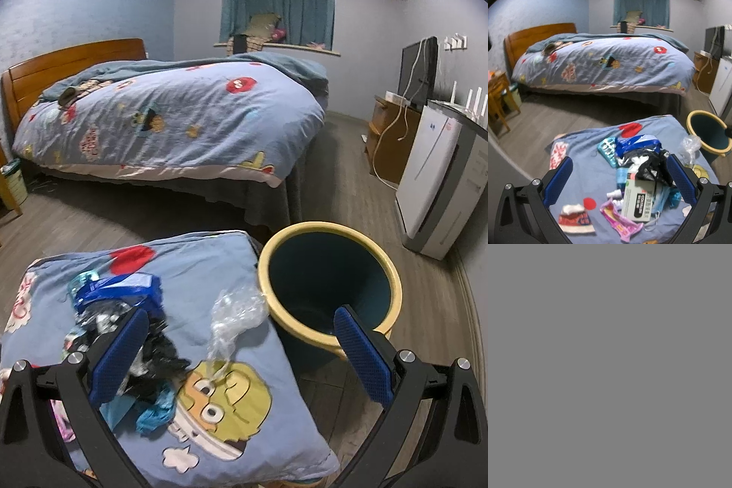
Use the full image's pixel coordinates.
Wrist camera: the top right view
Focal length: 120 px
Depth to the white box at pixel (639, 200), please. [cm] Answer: 21.9 centimeters
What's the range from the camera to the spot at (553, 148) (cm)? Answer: 38.4 centimeters
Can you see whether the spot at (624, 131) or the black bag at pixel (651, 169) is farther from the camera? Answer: The spot at (624, 131)
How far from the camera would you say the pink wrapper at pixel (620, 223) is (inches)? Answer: 7.7 inches
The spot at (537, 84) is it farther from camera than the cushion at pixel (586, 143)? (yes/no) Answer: Yes
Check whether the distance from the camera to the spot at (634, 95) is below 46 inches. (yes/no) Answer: Yes
